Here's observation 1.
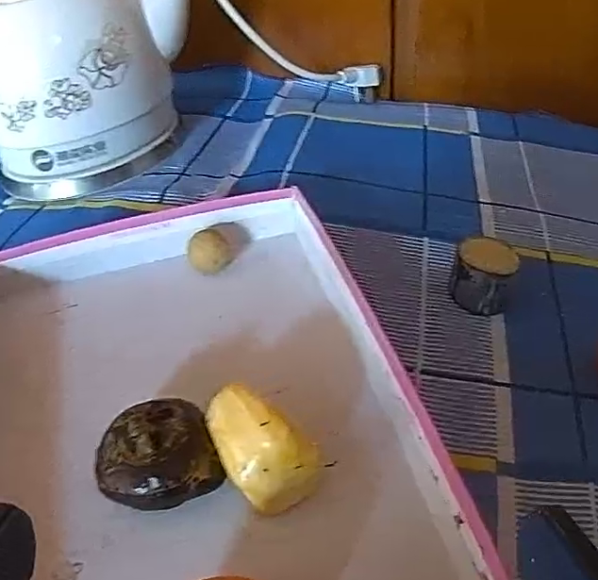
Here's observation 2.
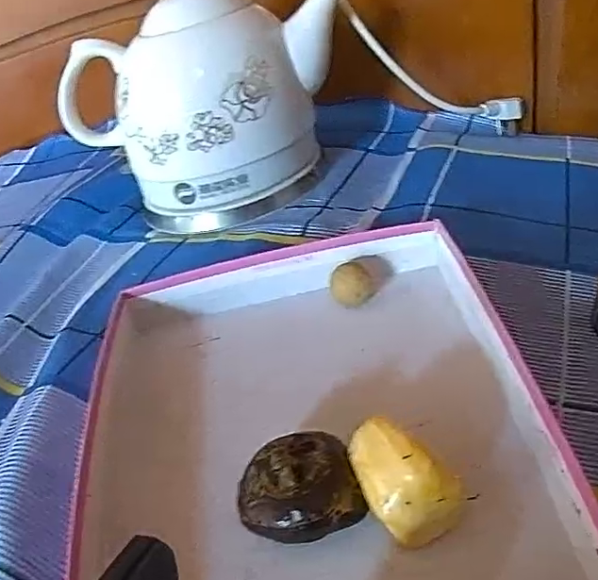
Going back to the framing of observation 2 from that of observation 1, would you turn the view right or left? left
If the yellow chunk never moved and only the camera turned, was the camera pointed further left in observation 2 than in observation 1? yes
